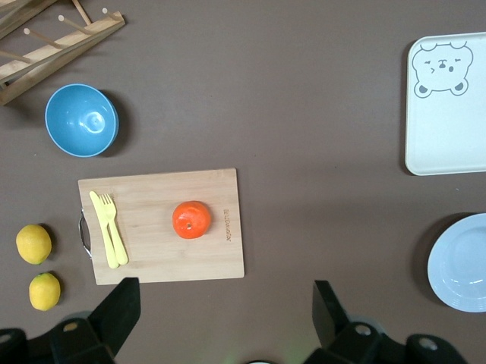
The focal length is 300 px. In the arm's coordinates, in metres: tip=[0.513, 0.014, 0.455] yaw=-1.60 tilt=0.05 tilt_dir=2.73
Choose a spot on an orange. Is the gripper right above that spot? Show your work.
Orange: pixel (191, 216)
Where the gripper would land: (245, 184)
Offset right in the image: about -0.100 m
Offset up in the image: about -0.049 m
Image right, in the arm's axes = (cos(yaw), sin(yaw)) = (cos(-1.60), sin(-1.60)) = (-0.029, -1.000)
Image up, in the arm's axes = (-sin(yaw), cos(yaw)) = (1.000, -0.029)
Move = offset right * image right + offset up * image up = -0.100 * (-0.029, -1.000) + (-0.049) * (1.000, -0.029) = (-0.046, 0.101) m
New position = tip + move = (0.513, 0.014) + (-0.046, 0.101) = (0.467, 0.115) m
Distance to move = sqrt((-0.046)^2 + 0.101^2) = 0.111 m
Lined up (within 0.02 m)? 0.111 >= 0.02, so no
